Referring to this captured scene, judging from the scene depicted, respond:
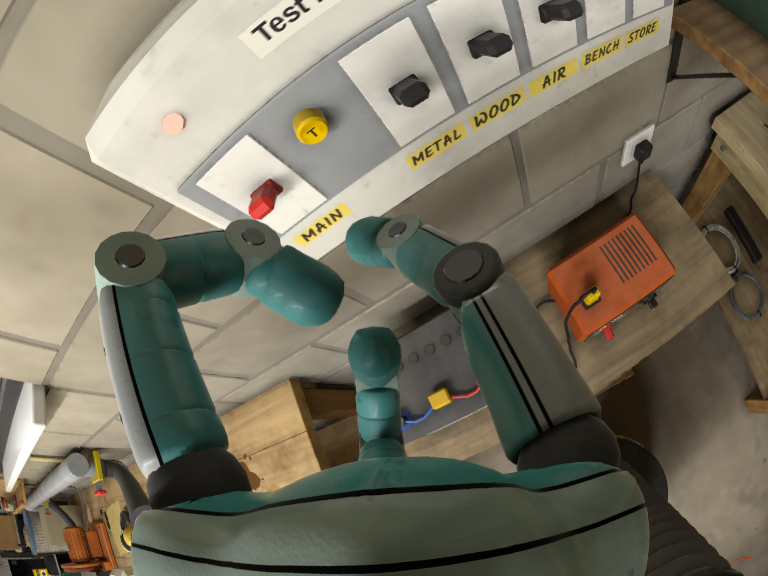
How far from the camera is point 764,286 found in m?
0.81

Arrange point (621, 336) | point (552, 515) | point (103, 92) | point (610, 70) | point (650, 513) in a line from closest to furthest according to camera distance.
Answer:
point (552, 515) → point (103, 92) → point (610, 70) → point (650, 513) → point (621, 336)

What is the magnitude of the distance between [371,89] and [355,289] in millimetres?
433

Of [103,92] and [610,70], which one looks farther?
[610,70]

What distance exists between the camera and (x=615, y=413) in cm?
116.6

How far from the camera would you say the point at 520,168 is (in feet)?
1.56

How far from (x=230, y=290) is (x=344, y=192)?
0.574ft

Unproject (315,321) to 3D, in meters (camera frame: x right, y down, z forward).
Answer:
(-0.018, 0.009, 0.092)

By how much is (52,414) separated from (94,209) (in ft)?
2.14

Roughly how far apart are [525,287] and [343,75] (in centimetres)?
65.4

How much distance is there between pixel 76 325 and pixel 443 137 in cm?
51.4

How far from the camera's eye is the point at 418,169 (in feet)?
0.83

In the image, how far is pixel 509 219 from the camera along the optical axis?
1.964ft

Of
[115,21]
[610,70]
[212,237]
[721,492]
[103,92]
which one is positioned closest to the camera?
[212,237]

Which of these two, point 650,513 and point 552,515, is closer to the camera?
point 552,515

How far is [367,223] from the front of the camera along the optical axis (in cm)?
12.2

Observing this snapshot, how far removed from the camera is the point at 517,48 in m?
0.18

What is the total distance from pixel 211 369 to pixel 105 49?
0.60 metres

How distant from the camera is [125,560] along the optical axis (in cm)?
100.5

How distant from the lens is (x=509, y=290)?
7.4 cm

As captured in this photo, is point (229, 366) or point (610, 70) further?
point (229, 366)

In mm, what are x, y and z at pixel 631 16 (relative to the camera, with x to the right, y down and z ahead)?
(190, -208, 164)

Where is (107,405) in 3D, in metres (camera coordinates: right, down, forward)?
(-0.611, 0.260, 0.581)
